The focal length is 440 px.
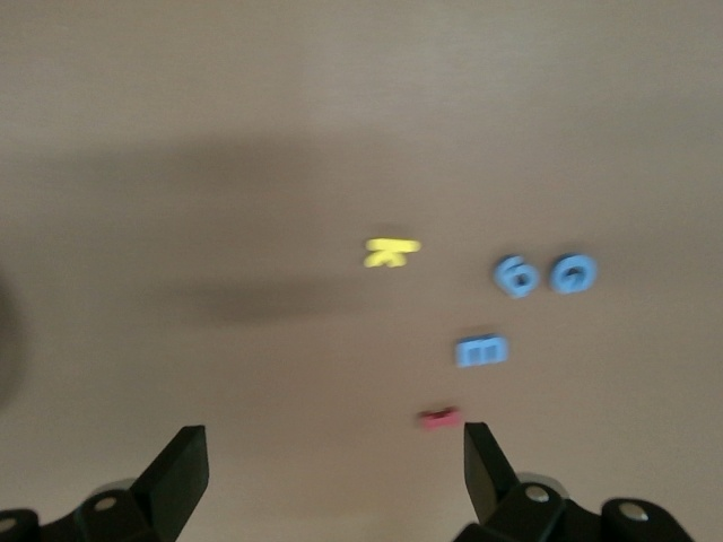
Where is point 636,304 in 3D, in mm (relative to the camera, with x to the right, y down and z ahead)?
(225, 26, 359)

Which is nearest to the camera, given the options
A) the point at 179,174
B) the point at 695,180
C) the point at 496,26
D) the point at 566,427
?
the point at 496,26

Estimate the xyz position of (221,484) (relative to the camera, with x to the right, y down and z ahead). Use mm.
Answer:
(-130, 195, 398)

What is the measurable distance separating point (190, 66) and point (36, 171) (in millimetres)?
130

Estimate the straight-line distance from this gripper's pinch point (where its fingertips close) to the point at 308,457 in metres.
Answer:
0.26

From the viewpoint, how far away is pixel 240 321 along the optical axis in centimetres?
34.3

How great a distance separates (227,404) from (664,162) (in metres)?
0.39

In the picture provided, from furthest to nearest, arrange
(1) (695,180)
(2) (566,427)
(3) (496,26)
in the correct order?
(2) (566,427) > (1) (695,180) > (3) (496,26)

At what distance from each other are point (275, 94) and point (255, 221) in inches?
3.48

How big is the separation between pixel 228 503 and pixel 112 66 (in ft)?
1.22

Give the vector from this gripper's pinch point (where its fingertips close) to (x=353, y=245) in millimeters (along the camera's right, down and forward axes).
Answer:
(3, -80, 164)

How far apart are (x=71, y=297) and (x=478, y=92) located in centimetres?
33.3

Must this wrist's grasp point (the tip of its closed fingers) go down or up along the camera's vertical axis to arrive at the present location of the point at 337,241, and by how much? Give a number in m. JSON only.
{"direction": "up", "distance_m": 0.083}

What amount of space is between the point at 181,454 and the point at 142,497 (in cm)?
1.6

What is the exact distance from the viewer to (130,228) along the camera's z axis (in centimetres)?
31.3

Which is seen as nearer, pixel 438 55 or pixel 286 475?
pixel 438 55

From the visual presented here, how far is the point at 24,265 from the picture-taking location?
317 mm

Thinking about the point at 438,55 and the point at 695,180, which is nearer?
the point at 438,55

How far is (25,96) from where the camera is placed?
28.0cm

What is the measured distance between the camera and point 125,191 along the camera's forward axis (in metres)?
0.30

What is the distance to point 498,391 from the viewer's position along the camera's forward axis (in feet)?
1.25

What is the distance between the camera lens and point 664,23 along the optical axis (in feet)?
0.94

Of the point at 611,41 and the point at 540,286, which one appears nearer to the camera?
the point at 611,41

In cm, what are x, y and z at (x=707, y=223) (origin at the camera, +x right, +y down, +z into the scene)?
(26.8, -3.9, 33.7)

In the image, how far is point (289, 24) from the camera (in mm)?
274

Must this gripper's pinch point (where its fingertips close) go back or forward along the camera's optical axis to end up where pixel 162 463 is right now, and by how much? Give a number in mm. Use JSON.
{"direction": "back", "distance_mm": 42}

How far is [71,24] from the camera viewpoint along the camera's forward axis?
0.27m
